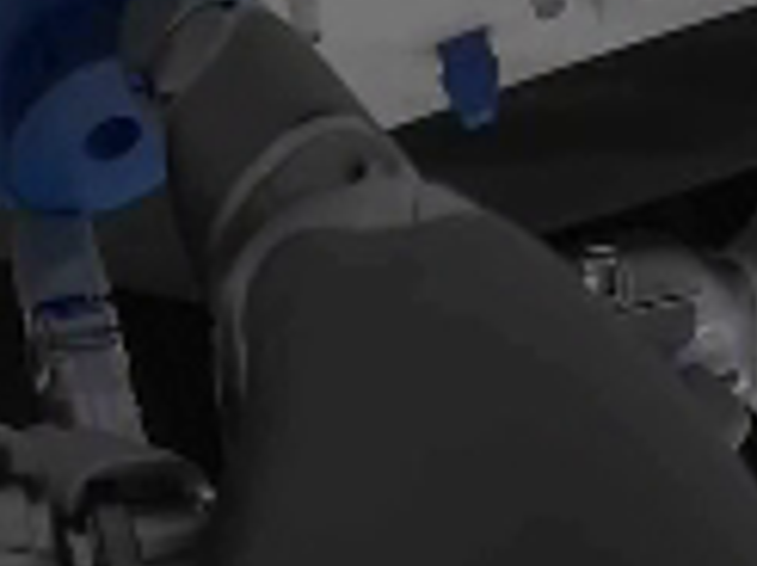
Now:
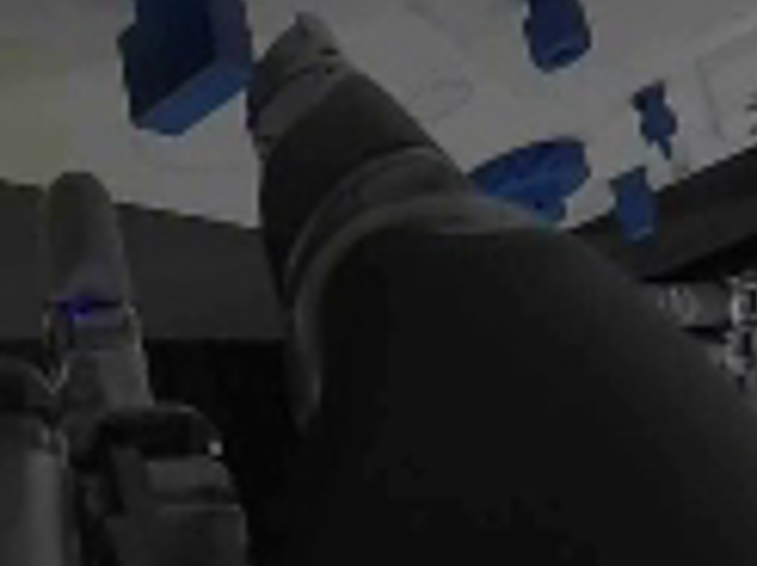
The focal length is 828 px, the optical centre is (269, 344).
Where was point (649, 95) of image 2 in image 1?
out of view
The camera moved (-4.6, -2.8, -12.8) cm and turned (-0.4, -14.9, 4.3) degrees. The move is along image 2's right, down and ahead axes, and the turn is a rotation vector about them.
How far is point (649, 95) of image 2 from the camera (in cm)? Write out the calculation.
Match in image 1: out of view, so can't triangulate
Depth by eye ≈ 27.4 cm
